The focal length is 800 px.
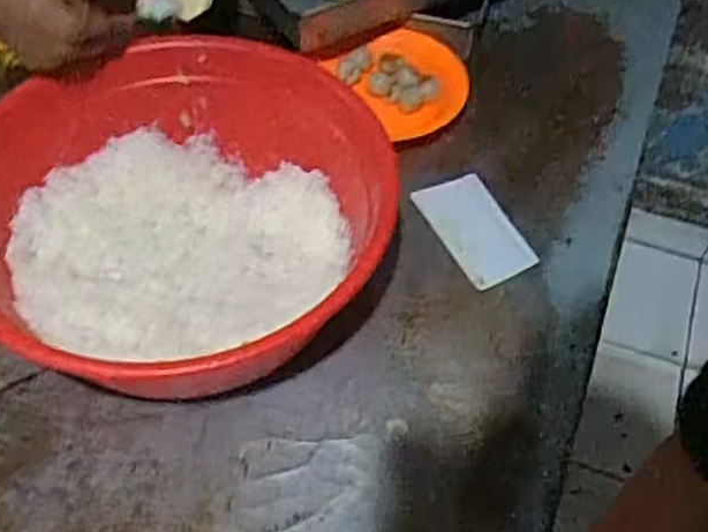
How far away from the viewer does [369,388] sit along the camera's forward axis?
0.78 metres

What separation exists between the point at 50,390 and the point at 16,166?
1.268ft

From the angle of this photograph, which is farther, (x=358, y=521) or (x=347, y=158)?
(x=347, y=158)

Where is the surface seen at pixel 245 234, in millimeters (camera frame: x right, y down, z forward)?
(-119, -34, 871)

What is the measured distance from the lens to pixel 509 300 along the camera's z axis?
2.868 feet

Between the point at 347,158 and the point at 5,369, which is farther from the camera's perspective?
the point at 347,158

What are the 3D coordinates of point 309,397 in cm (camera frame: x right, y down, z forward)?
(-4.3, 12.7, 76.9)

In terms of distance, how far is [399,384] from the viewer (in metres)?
0.79

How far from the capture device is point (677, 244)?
1.65m

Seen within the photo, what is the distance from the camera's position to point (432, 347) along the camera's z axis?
0.82 metres

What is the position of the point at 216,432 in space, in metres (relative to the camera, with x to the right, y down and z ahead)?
(-0.130, 0.157, 0.748)

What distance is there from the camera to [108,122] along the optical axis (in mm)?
956

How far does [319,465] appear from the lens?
739 millimetres

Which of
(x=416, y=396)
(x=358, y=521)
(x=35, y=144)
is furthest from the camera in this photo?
(x=35, y=144)

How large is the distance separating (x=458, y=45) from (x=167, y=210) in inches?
17.60

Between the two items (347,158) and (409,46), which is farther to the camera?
(409,46)

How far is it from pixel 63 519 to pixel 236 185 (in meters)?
0.41

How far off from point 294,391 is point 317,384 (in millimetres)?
24

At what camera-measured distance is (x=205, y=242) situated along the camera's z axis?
86.4cm

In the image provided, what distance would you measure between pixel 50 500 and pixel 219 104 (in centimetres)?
45.7

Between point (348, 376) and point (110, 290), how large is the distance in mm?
264

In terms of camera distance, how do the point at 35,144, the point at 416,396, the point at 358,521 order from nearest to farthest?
the point at 358,521 < the point at 416,396 < the point at 35,144

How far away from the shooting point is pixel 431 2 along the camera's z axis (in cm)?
103.1
